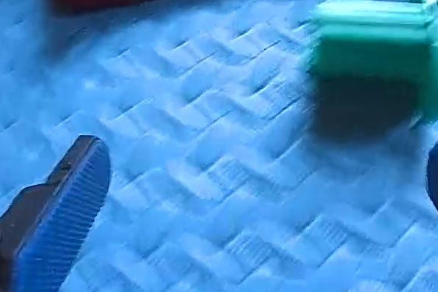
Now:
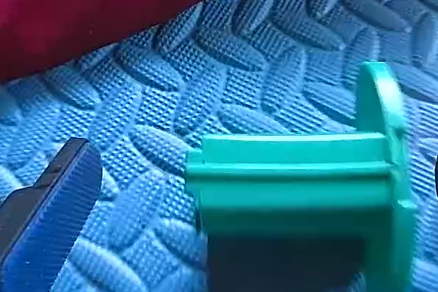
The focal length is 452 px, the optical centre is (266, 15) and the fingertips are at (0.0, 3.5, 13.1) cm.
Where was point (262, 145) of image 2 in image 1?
[355, 6]
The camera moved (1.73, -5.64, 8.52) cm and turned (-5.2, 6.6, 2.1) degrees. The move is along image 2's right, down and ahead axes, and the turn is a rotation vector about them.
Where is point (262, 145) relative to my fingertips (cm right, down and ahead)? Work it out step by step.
Match in image 1: (355, 6)
Lens distortion: small
Without the rotation = (355, 6) rotated by (5.2, -6.6, -2.1) degrees = (301, -37)
Disparity in y = -37 - 145 = -182 px
Pixels from centre = -37 - 15 = -52 px
Depth = (focal length * move down - pixels from centre * move ahead) / disparity = (452 * (-5.64) - (-52) * 8.52) / (-182) = (-2549.28 - (-443.04)) / (-182) = -2106.24 / (-182) = 11.6 cm
Right of the camera = (x - centre x) * depth / focal length = (262 - 266) * 11.6 / 452 = -0.1 cm
Down from the camera = (y - centre y) * depth / focal length = (145 - 15) * 11.6 / 452 = 3.3 cm
From the fingertips = (right, down, depth) - fingertips = (-0.1, 3.3, 11.6) - (0.0, 3.5, 13.1) = (-0.1, -0.2, -1.5) cm
Between the fingers? yes
